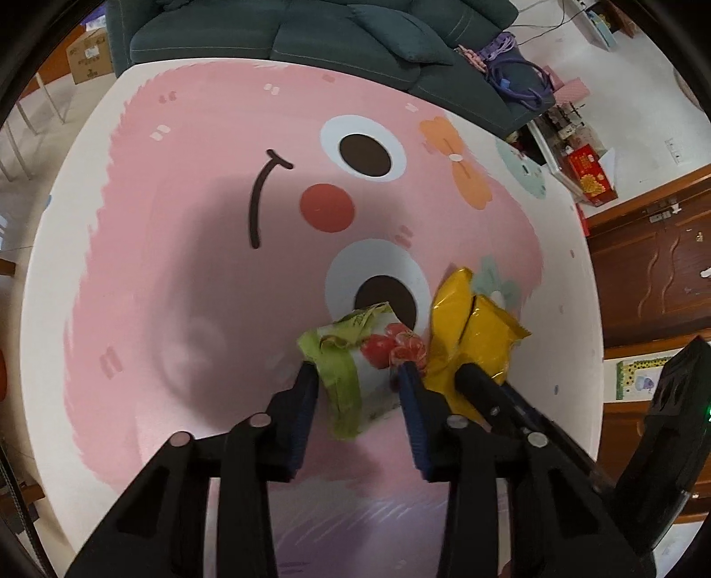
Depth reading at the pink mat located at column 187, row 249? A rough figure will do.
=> The pink mat located at column 187, row 249 sits about 4 inches away.
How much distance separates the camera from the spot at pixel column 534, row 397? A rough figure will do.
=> It's 7 inches away.
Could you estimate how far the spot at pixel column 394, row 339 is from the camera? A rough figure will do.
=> Estimated at 5 inches.
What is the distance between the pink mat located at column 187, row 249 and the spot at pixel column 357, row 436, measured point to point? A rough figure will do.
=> About 5 inches.
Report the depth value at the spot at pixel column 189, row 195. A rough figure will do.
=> About 5 inches.
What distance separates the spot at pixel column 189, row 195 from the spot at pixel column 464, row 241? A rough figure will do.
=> I'd say 7 inches.
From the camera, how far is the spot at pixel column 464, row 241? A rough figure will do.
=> Roughly 7 inches.
